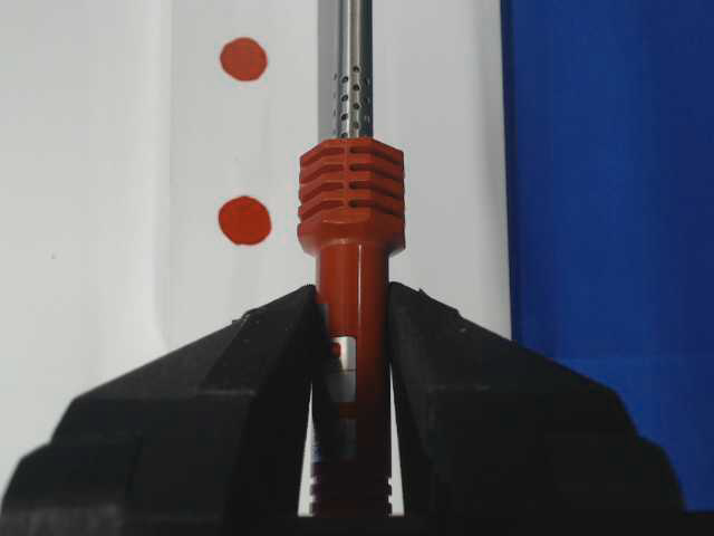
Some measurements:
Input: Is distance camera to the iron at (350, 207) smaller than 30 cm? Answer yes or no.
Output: yes
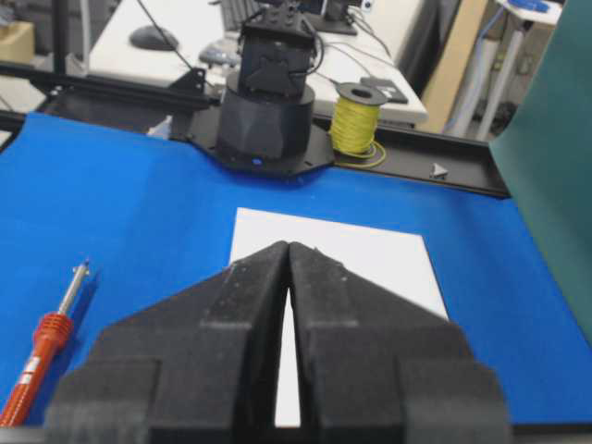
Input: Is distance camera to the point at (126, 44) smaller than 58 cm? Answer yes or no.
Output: no
